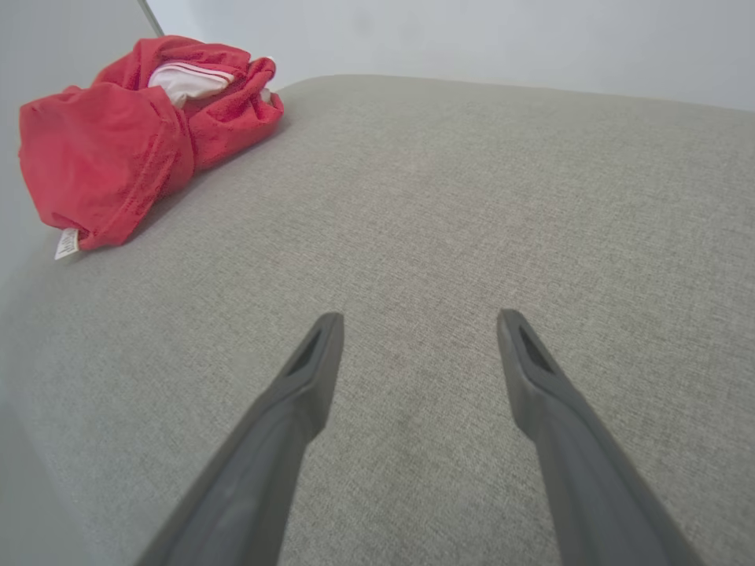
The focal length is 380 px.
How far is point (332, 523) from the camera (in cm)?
14.8
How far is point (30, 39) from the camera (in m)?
0.67
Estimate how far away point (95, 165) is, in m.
0.28
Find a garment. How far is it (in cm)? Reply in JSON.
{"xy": [104, 149], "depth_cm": 28.2}
